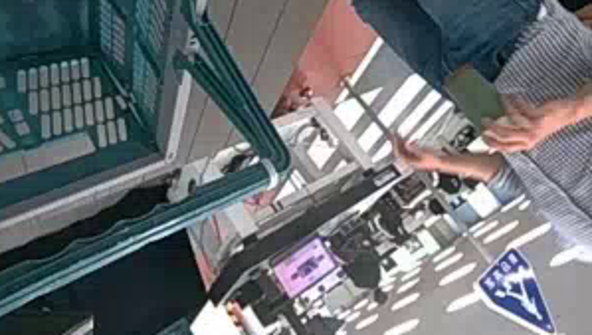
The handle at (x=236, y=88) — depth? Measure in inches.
10.1 in, roughly.
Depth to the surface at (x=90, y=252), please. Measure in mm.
The surface at (x=90, y=252) sits about 185 mm away.
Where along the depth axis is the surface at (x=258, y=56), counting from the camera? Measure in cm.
63.8 cm from the camera.
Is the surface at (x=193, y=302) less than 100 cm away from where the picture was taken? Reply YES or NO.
NO.
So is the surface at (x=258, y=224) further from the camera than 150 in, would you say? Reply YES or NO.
NO.
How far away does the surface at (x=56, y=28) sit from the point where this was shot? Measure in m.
About 0.392 m.
